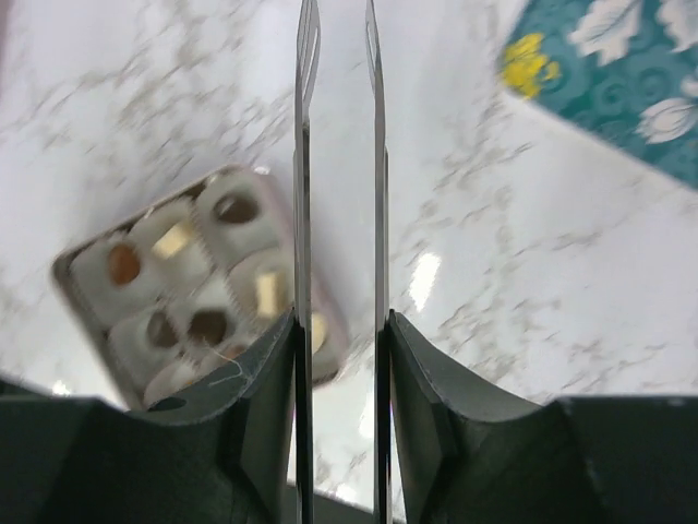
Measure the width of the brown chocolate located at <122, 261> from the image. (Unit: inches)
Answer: My estimate is 1.1 in.
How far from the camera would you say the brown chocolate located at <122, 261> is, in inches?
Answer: Maybe 14.1 in.
